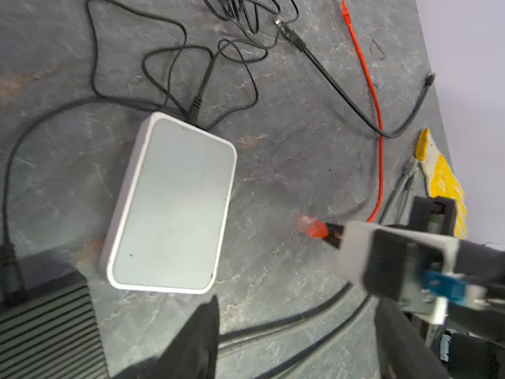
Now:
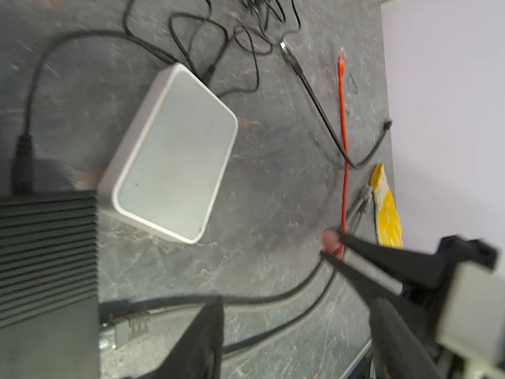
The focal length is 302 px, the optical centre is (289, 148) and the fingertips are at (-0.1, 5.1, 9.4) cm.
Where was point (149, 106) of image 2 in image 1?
[133, 168]
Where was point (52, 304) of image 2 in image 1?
out of view
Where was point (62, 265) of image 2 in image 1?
[66, 360]
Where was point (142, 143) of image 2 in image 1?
[128, 211]
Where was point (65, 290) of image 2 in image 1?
out of view
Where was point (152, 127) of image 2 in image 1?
[136, 191]
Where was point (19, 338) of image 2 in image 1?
out of view
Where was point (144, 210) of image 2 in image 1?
[143, 277]
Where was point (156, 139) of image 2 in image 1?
[144, 202]
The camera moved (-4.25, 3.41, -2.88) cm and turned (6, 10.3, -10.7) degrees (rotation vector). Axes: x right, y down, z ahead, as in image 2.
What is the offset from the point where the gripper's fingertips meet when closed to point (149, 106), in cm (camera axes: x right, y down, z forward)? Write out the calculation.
In image 1: (133, 168)
Lens distortion: small
With the camera's turn undone = (133, 168) rotated by (-6, -10.3, 10.7) degrees = (51, 166)
Shift in x = 51 - 149 = -98 px
Pixels from centre = 51 - 289 = -238 px
Depth = (focal length * move right - pixels from centre * move ahead) / shift = (302 * (-4.25) - (-238) * (-2.88)) / (-98) = (-1283.5 - 685.44) / (-98) = -1968.94 / (-98) = 20.1 cm
Right of the camera: about -9.3 cm
Down from the camera: about -2.6 cm
Offset = (right, down, depth) - fingertips = (-9.3, -2.6, 20.1) - (-0.1, 5.1, 9.4) = (-9.2, -7.7, 10.7) cm
Between the fingers? no
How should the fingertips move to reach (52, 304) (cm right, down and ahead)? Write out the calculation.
In image 1: out of view, so can't triangulate
Estimated depth: about 13.9 cm
Right of the camera: about -11.0 cm
Down from the camera: about 6.7 cm
Offset = (right, down, depth) - fingertips = (-11.0, 6.7, 13.9) - (-0.1, 5.1, 9.4) = (-10.9, 1.6, 4.5) cm
Between the fingers? no
